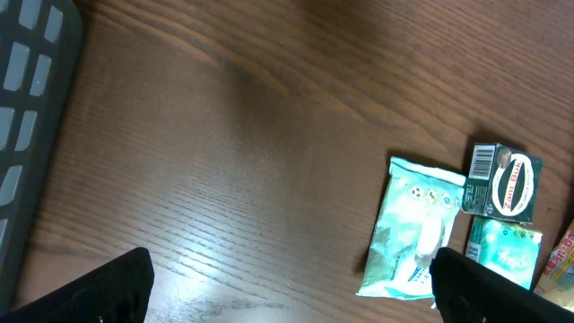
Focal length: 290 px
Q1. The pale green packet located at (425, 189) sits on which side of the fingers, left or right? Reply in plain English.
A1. Easy: right.

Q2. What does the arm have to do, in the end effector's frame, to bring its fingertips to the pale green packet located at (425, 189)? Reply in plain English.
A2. In the end effector's own frame, reaching the pale green packet located at (425, 189) takes a move of 0.12 m right, 0.06 m down and 0.14 m forward.

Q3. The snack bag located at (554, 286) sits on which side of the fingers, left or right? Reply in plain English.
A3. Easy: right.

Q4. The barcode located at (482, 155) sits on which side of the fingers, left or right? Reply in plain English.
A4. Easy: right.

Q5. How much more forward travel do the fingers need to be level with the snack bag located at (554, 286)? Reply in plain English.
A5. I'd say 0.13 m.

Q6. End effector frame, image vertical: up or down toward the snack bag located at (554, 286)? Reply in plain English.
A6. Head down to aim at the snack bag located at (554, 286).

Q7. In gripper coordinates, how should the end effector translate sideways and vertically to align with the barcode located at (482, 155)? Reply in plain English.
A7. To line the gripper up with the barcode located at (482, 155) in its own frame, it should move 0.17 m right and 0.04 m down.

